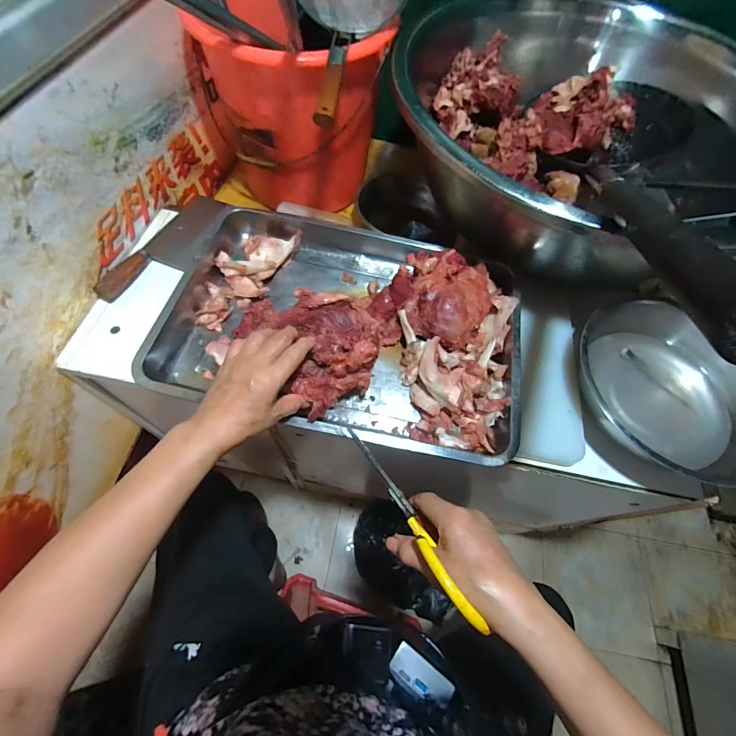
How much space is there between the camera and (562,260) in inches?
23.44

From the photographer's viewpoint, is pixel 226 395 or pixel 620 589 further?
pixel 620 589

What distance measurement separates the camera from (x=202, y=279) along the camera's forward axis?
56.8 cm

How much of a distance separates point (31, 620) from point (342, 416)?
12.98 inches

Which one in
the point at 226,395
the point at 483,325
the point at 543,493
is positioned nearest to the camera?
the point at 226,395

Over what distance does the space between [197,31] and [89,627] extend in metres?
0.771

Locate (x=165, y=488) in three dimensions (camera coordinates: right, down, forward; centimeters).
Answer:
(-17.8, 10.6, 31.7)

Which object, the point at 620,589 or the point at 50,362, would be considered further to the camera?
the point at 620,589

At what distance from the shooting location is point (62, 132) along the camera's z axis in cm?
48.7

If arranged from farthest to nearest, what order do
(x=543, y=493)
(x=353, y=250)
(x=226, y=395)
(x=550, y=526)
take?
1. (x=543, y=493)
2. (x=550, y=526)
3. (x=353, y=250)
4. (x=226, y=395)

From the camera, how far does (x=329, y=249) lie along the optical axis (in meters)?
0.638

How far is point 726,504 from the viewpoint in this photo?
3.704 ft

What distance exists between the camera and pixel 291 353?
0.395 meters

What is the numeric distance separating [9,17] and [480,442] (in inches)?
29.67

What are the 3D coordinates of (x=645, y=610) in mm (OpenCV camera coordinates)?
(831, 727, 1082)

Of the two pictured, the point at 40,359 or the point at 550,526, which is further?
the point at 550,526

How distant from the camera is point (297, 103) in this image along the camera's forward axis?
619 millimetres

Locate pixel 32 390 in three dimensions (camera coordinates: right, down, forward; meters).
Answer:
(-0.476, 0.032, 0.512)

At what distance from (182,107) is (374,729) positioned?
0.993 meters

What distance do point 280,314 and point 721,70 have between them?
778 millimetres

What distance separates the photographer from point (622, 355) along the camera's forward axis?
59.6 cm

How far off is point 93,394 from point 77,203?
11.73 inches

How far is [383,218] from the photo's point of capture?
884 mm
